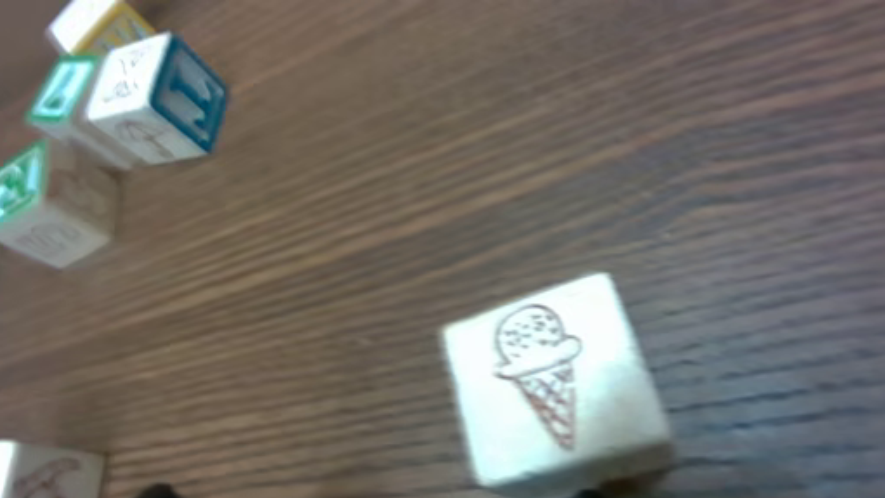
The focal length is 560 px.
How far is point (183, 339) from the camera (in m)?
0.174
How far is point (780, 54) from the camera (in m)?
0.124
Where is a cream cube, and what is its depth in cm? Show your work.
Position in the image: (563, 417)
Endpoints: (462, 426), (644, 365)
Apparent span = √((644 − 462)² + (426 − 365)²) = 192 px
Physical span ≈ 3.0 cm
Depth = focal length × physical span ÷ apparent span = 560 × 3.0 ÷ 192 = 8.8 cm
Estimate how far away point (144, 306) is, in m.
0.188
